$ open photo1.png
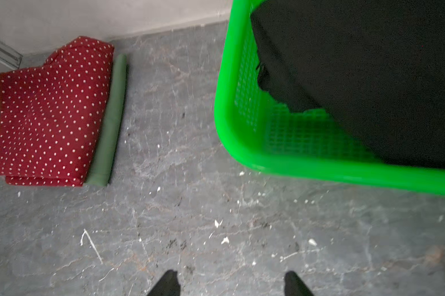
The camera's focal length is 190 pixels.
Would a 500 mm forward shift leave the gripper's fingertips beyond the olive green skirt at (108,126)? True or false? true
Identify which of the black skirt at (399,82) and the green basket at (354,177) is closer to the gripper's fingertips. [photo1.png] green basket
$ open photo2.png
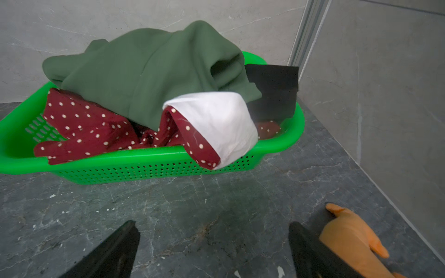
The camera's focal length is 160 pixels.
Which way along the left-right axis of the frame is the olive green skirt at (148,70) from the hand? left
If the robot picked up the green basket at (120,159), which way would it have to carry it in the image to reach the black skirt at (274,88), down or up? up
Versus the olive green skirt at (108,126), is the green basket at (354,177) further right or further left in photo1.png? right
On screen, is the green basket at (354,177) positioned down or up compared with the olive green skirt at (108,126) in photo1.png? down
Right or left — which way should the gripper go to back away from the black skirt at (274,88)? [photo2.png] left
